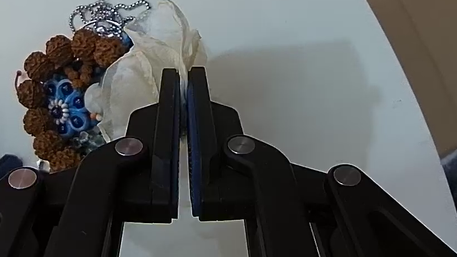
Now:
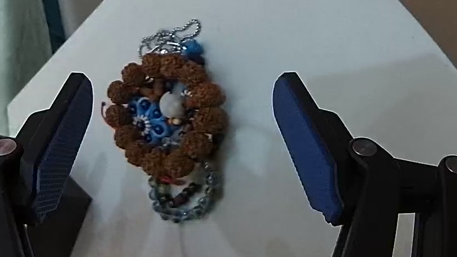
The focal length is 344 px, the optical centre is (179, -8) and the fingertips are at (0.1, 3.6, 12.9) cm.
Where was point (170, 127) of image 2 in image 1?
[90, 121]
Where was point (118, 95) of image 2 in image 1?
[37, 70]
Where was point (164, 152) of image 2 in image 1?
[79, 152]
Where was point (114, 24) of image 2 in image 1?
out of view
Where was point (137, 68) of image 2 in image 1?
[66, 44]
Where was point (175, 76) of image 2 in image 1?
[108, 65]
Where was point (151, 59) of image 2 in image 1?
[86, 38]
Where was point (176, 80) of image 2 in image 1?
[108, 68]
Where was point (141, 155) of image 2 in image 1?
[53, 151]
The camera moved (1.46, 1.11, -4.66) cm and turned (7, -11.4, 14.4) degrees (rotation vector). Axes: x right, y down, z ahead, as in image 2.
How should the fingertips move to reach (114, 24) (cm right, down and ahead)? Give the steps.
Same point in image 1: out of view, so can't triangulate
Depth by eye ≈ 33.4 cm
Right of the camera = (x - centre x) · depth / focal length = (114 - 179) · 33.4 / 344 = -6.3 cm
Down from the camera = (y - centre y) · depth / focal length = (24 - (-8)) · 33.4 / 344 = 3.1 cm
From the fingertips = (right, down, depth) - fingertips = (-6.3, 3.1, 33.4) - (0.1, 3.6, 12.9) = (-6.4, -0.5, 20.5) cm
Would closing now pinch that exact spot? no
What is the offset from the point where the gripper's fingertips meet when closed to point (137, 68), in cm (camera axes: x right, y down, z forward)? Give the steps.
Same point in image 1: (66, 44)
Lens distortion: small
With the camera's turn undone = (66, 44) rotated by (-7, 11.4, -14.4) degrees = (157, 103)
Parallax in y = 103 - 68 = 35 px
Pixels from centre = 103 - (-8) = 111 px
Depth = (focal length · move down - pixels from centre · move ahead) / parallax = (344 · 1.11 - 111 · (-4.66)) / 35 = (381.84 - (-517.26)) / 35 = 899.1 / 35 = 25.7 cm
Right of the camera = (x - centre x) · depth / focal length = (137 - 179) · 25.7 / 344 = -3.1 cm
Down from the camera = (y - centre y) · depth / focal length = (68 - (-8)) · 25.7 / 344 = 5.7 cm
From the fingertips = (right, down, depth) - fingertips = (-3.1, 5.7, 25.7) - (0.1, 3.6, 12.9) = (-3.2, 2.1, 12.8) cm
Would closing now pinch that exact spot? no
